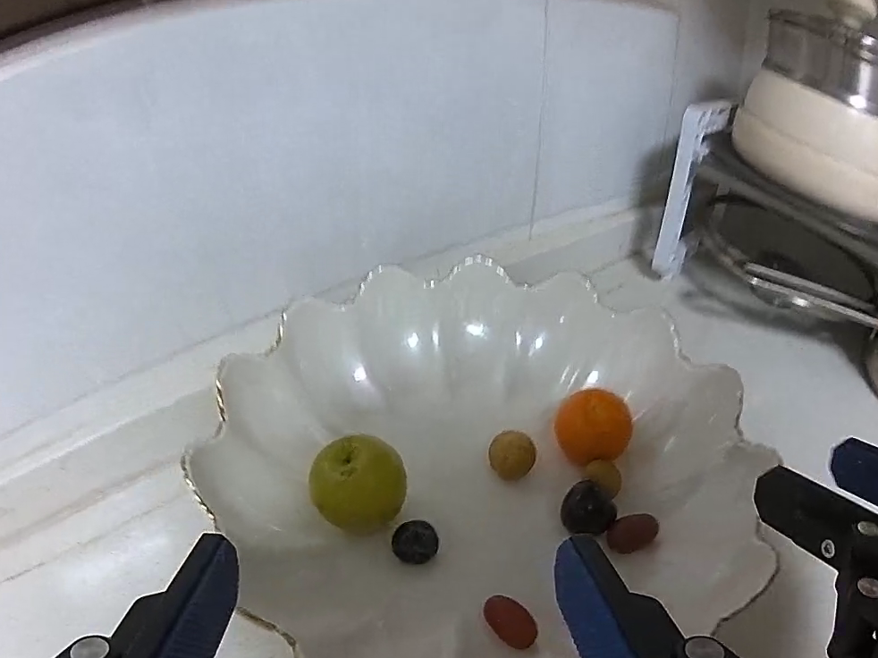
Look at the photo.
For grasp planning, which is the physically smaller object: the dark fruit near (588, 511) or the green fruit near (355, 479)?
The dark fruit
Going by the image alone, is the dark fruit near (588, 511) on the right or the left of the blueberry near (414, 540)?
Right
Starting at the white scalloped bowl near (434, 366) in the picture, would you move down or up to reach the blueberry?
Down
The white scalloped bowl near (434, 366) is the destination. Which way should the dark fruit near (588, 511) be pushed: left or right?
Left
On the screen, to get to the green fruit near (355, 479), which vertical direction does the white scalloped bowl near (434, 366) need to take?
Down
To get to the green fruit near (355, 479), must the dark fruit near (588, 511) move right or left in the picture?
Left
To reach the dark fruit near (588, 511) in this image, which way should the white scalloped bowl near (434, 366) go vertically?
Down
